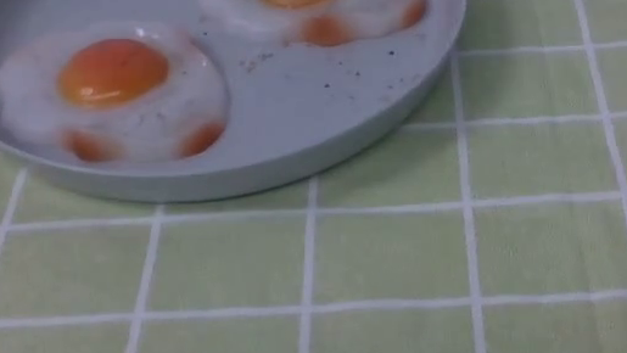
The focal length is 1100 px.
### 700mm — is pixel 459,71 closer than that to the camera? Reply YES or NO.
YES

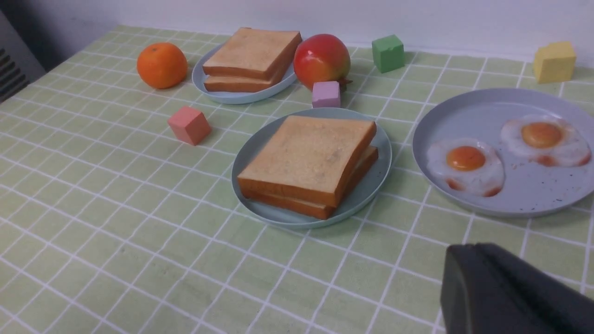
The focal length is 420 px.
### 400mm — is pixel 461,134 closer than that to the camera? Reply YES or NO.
NO

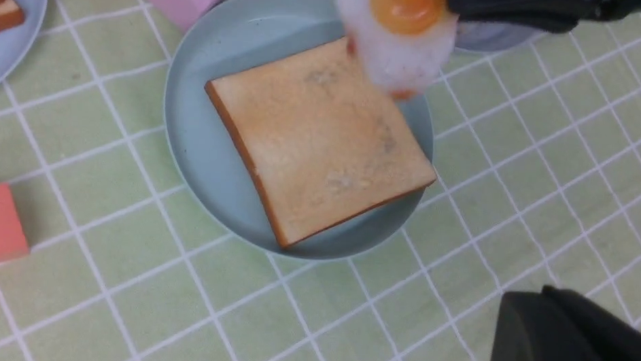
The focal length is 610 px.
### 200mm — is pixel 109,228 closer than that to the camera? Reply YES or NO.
NO

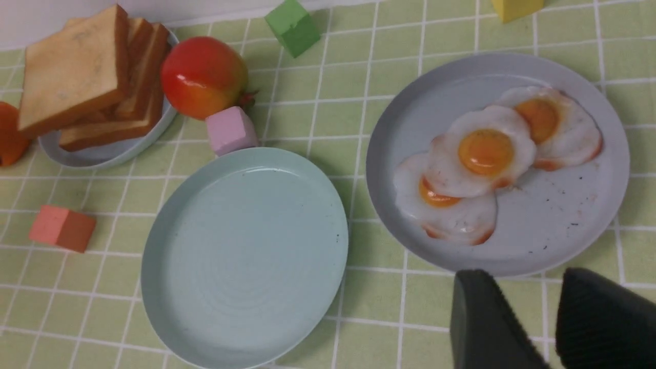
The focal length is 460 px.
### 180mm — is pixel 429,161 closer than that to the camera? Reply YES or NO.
NO

